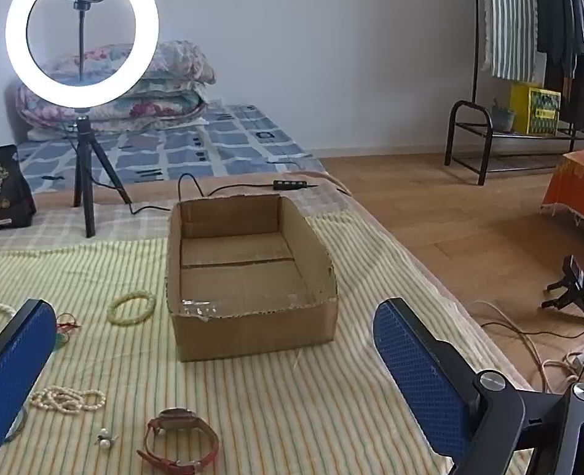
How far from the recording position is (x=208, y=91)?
171.3 centimetres

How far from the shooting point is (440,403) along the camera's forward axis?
7.8 centimetres

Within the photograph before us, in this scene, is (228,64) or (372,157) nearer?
(228,64)

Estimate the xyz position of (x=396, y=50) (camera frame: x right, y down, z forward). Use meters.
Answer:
(0.620, -0.995, 1.866)

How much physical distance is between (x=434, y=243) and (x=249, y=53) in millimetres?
1221

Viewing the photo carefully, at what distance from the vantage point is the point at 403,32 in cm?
182.6

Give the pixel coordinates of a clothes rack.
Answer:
(529, 29)

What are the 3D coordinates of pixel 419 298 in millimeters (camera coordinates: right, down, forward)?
(162, 79, 456)

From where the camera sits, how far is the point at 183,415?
27.6 centimetres

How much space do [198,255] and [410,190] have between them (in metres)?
1.368

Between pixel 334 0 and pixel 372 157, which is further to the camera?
pixel 372 157

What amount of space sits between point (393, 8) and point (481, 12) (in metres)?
0.500

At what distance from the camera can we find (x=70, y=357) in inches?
12.98

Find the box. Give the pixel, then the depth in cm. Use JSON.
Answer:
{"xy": [254, 324], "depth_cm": 33.8}

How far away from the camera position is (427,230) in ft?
4.405

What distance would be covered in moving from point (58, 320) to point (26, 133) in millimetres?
1191

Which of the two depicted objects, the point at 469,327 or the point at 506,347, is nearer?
the point at 469,327

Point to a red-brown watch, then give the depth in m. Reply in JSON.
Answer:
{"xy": [179, 441], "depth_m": 0.273}

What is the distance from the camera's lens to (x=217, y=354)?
0.354 metres

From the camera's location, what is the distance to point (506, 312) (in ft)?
3.043
